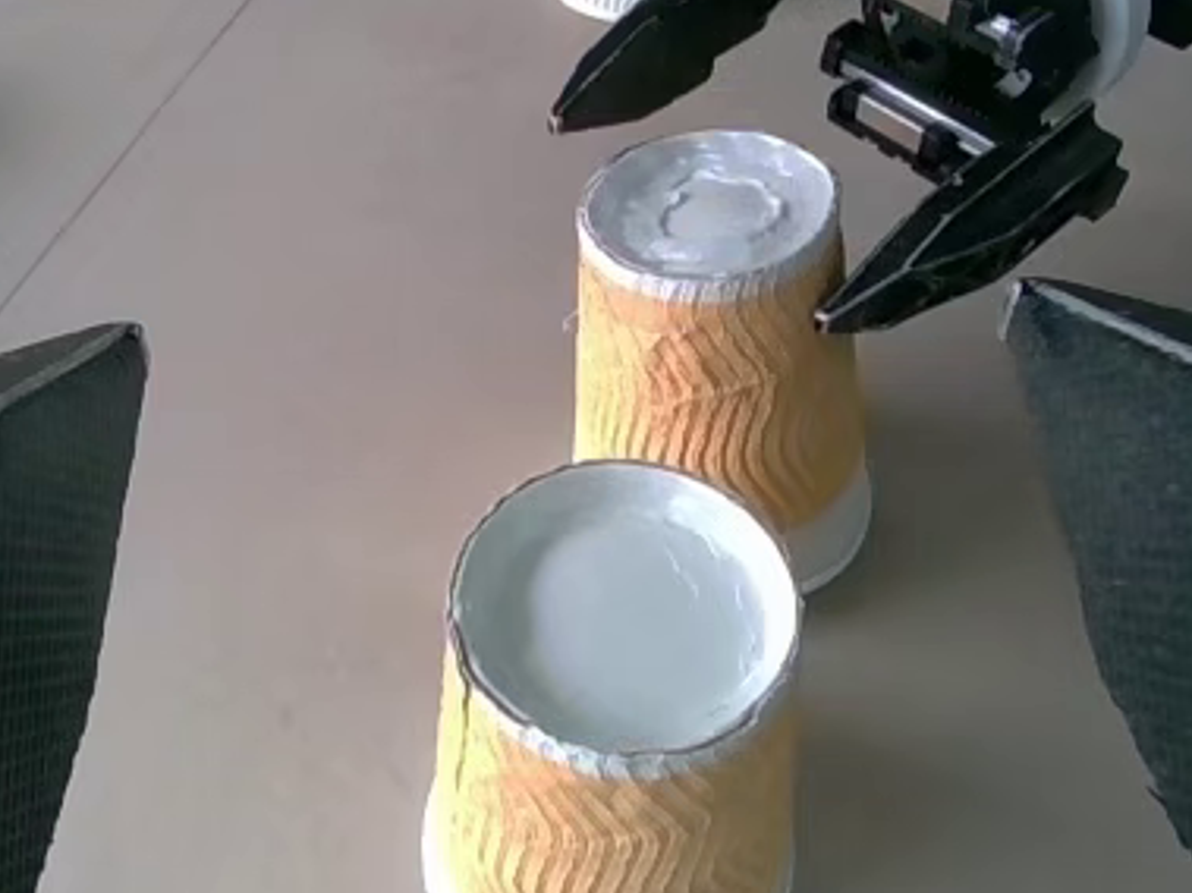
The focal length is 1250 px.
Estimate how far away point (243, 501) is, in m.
0.30
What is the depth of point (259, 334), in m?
0.35
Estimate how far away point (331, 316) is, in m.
0.35
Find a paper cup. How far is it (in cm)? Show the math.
Position in the image: (605, 847)
Endpoints: (442, 739), (793, 760)
Apparent span = sqrt((793 - 442)**2 + (760 - 739)**2) = 352 px
Real span ~ 5.7 cm
Depth = focal length * real span / apparent span = 1250 * 5.7 / 352 = 20.2 cm
